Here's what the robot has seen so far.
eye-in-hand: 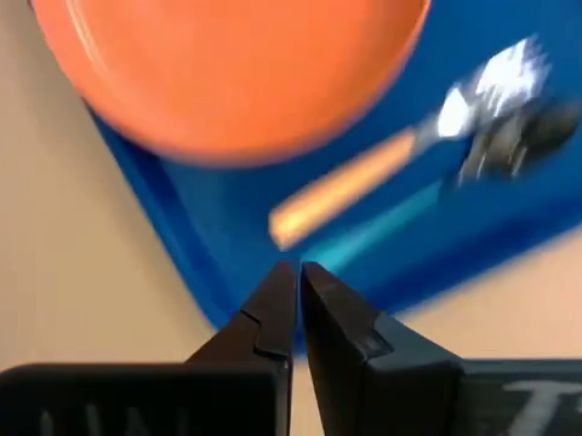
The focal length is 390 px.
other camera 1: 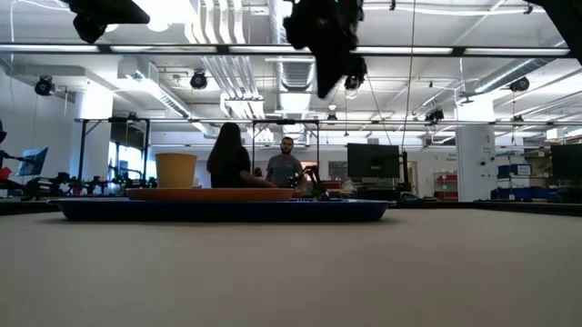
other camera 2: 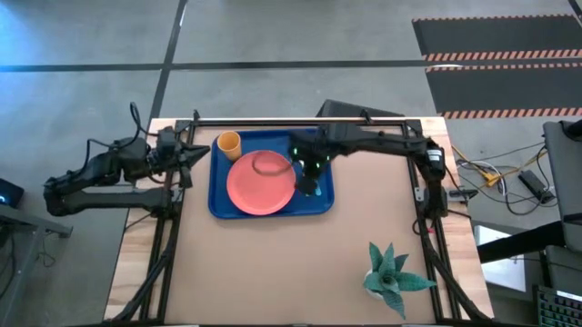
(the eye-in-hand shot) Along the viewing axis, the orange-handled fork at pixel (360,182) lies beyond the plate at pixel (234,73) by 3.9 cm.
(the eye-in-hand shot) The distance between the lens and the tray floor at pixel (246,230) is 30.5 cm.
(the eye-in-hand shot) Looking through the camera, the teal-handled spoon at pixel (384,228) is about 30.7 cm away.
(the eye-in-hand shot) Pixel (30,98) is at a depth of 28.5 cm.
